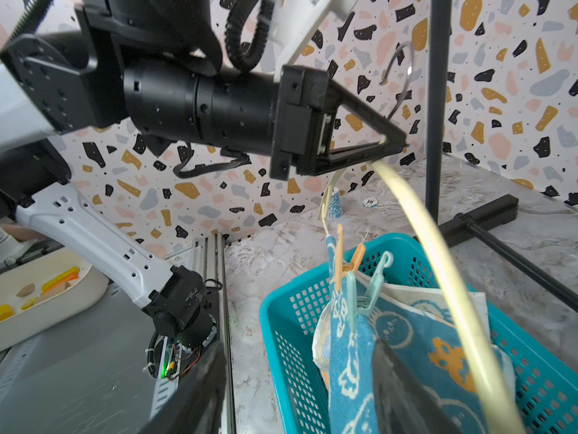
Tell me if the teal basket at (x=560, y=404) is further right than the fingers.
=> yes
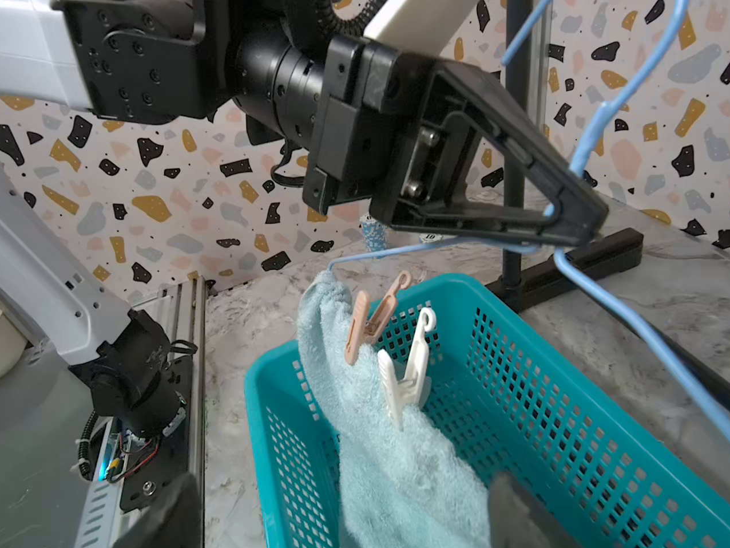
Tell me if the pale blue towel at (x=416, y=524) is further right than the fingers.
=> yes
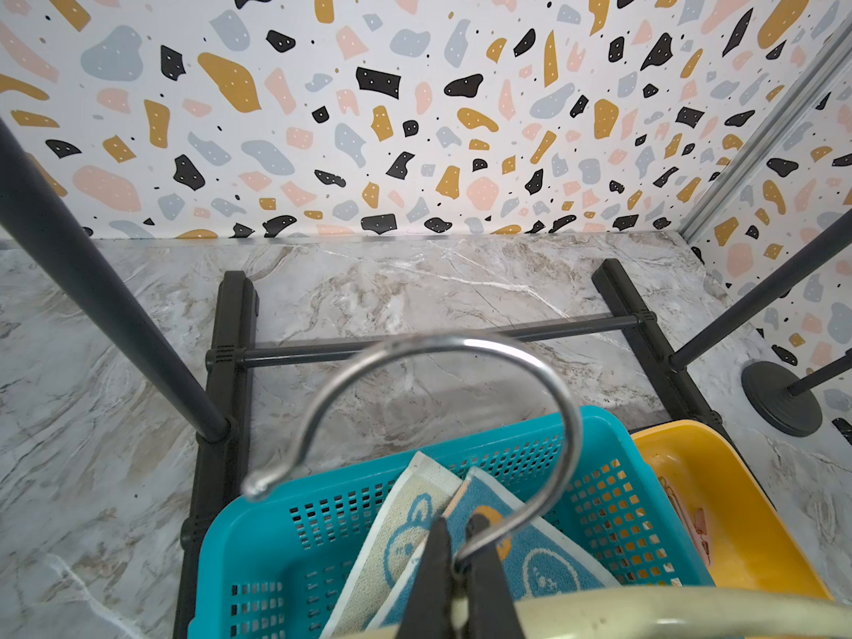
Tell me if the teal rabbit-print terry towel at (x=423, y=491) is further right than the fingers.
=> no
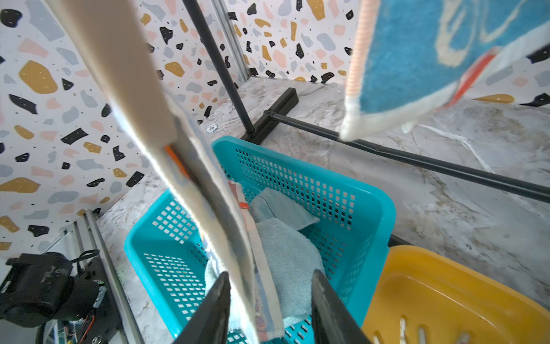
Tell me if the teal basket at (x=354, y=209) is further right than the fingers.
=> yes
